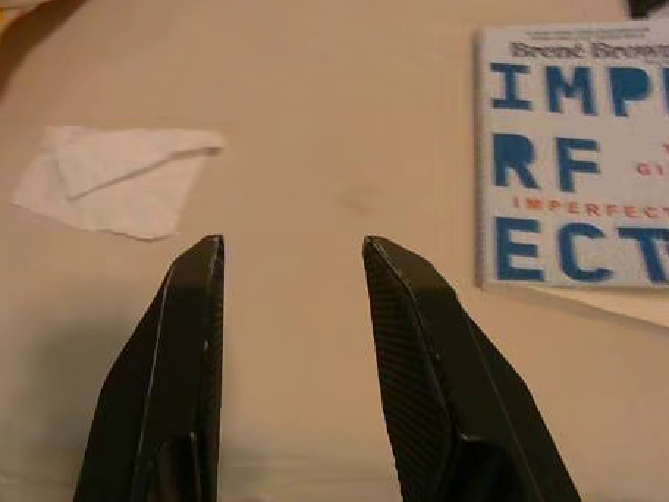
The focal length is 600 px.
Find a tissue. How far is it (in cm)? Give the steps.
Location: (121, 176)
Endpoints: (20, 182), (194, 184)
Span in pixels = √((194 - 20)² + (184 - 182)²) = 174 px
Actual span ≈ 10.3 cm
Distance from the camera = focal length × actual span / span in pixels = 600 × 10.3 / 174 = 35.5 cm
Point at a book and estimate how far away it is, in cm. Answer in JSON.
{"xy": [591, 176], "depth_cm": 33.9}
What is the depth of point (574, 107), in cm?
36.5
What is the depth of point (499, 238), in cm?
33.1
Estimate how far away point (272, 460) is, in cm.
29.7
